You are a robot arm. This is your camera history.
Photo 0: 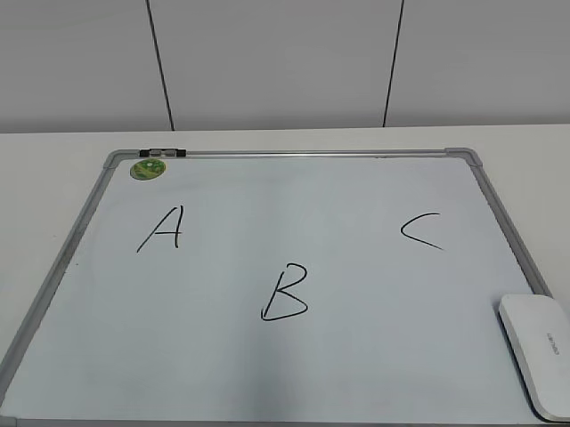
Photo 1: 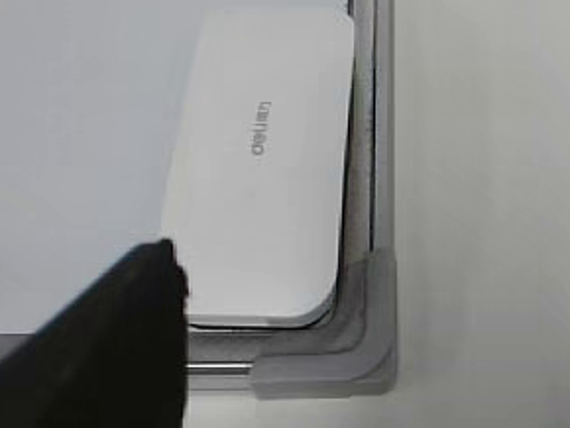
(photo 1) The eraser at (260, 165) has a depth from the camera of 0.357 m.
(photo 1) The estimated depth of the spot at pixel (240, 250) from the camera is 0.339 m.
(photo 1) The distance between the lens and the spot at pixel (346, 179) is 0.358 m.
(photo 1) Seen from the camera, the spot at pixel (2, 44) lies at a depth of 0.420 m.
